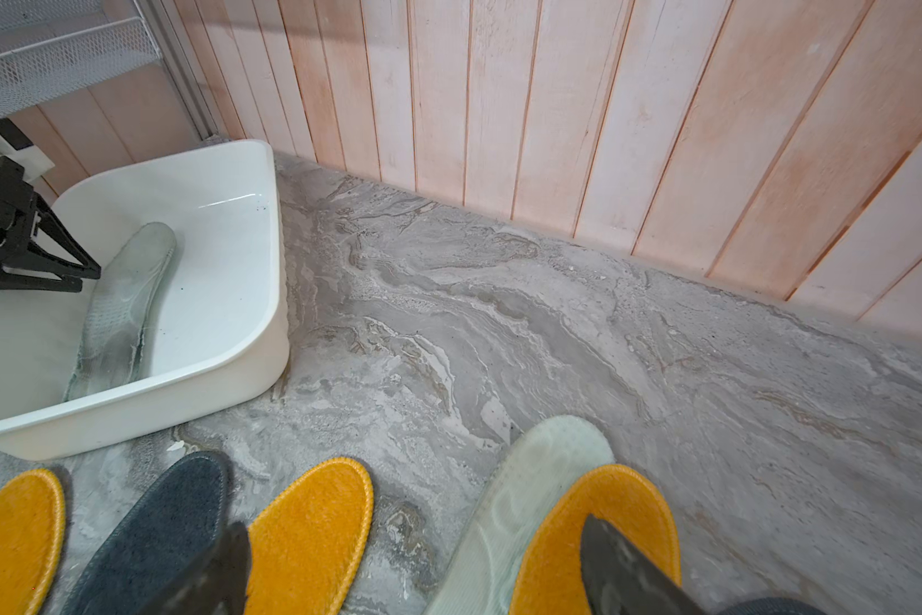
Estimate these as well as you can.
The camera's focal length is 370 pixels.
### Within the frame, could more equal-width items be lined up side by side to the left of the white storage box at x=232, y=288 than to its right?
no

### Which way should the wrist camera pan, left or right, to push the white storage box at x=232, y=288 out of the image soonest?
right

